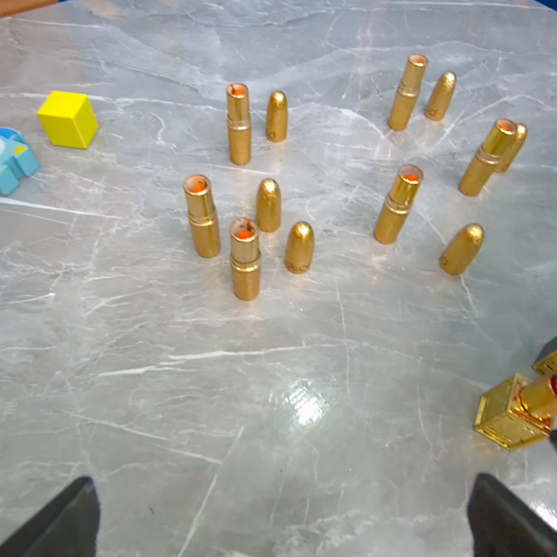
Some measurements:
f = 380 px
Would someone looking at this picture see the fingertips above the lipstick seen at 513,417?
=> No.
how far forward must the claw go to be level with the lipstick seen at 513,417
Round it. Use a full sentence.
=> To be level with the lipstick seen at 513,417, the gripper must still advance 3 inches.
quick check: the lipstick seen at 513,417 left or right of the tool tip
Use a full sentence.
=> To bring the tool in line with the lipstick seen at 513,417, nudge it right.
